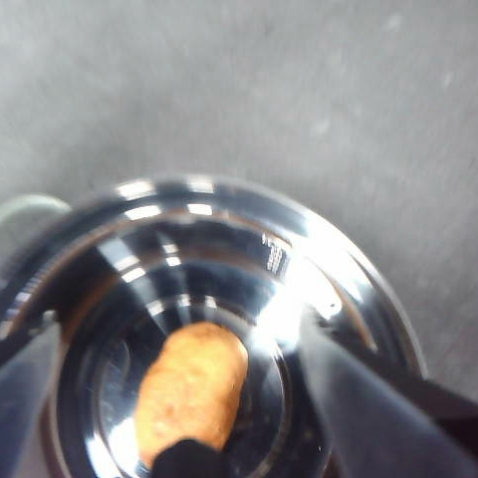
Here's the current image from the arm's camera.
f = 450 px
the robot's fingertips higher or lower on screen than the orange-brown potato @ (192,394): higher
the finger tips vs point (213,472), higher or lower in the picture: higher
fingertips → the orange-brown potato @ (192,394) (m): 0.14
